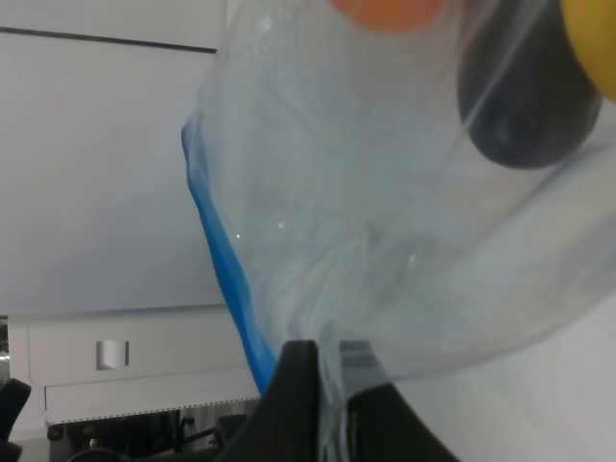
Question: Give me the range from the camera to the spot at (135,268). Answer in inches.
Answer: 36.3 inches

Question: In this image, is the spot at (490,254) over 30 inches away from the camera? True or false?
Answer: false

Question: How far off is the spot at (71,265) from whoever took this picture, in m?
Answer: 0.889 metres

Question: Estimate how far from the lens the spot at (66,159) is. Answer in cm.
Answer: 81.9 centimetres

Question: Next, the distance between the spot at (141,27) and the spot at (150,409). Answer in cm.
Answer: 113.4 centimetres

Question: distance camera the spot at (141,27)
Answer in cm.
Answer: 77.1 centimetres

